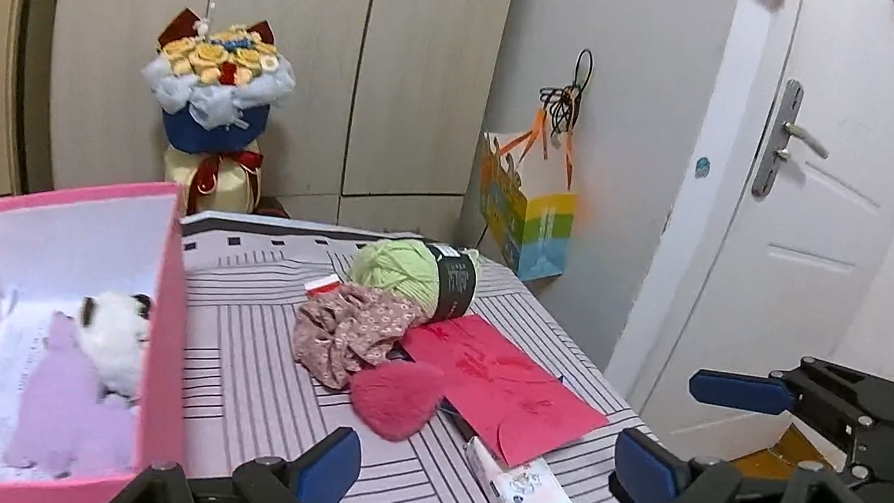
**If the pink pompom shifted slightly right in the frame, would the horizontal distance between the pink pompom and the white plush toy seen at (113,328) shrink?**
no

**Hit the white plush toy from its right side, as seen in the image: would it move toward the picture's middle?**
no

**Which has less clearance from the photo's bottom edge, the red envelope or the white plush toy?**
the red envelope

